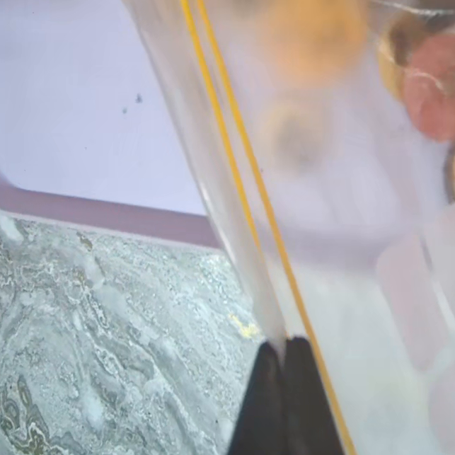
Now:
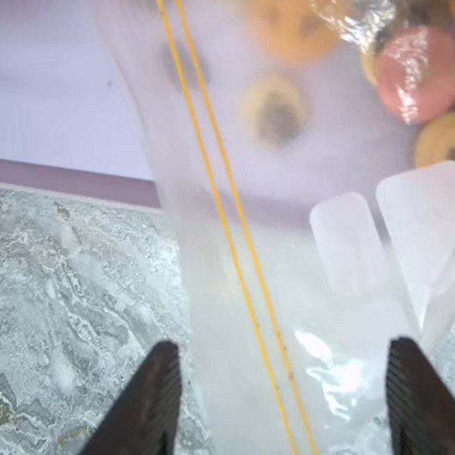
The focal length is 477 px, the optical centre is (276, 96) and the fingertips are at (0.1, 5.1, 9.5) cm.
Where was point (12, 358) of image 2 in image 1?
[43, 389]
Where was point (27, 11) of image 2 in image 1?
[43, 38]
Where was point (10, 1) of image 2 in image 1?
[27, 29]
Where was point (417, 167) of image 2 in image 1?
out of view
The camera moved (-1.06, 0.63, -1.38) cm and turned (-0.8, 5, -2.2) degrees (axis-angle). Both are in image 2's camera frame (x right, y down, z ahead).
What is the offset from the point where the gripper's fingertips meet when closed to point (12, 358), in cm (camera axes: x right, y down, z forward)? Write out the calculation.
Match in image 1: (43, 389)
Lens distortion: small
With the camera's turn undone = (43, 389) rotated by (0.8, -5, 2.2) degrees = (-20, 384)
Disparity in x = -20 - 12 = -32 px
Pixels from centre = -20 - 276 = -296 px
Depth = (focal length * move right - pixels from centre * move ahead) / disparity = (477 * (-1.06) - (-296) * (-1.38)) / (-32) = (-505.62 - 408.48) / (-32) = -914.1 / (-32) = 28.6 cm
Right of the camera ~ -15.9 cm
Down from the camera ~ 14.7 cm
From the fingertips = (right, down, depth) - fingertips = (-15.9, 14.7, 28.6) - (0.1, 5.1, 9.5) = (-16.0, 9.6, 19.1) cm
If I closed now, would that point be between the fingertips? no
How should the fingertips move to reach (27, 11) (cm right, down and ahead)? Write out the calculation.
Match in image 1: (43, 38)
Lens distortion: small
With the camera's turn undone = (43, 38) rotated by (0.8, -5, 2.2) degrees = (-9, 18)
Disparity in x = -9 - 27 = -36 px
Pixels from centre = -9 - 276 = -285 px
Depth = (focal length * move right - pixels from centre * move ahead) / disparity = (477 * (-1.06) - (-285) * (-1.38)) / (-36) = (-505.62 - 393.3) / (-36) = -898.92 / (-36) = 25.0 cm
Right of the camera ~ -13.1 cm
Down from the camera ~ -4.2 cm
From the fingertips = (right, down, depth) - fingertips = (-13.1, -4.2, 25.0) - (0.1, 5.1, 9.5) = (-13.2, -9.3, 15.5) cm
If I closed now, would that point be between the fingertips? no
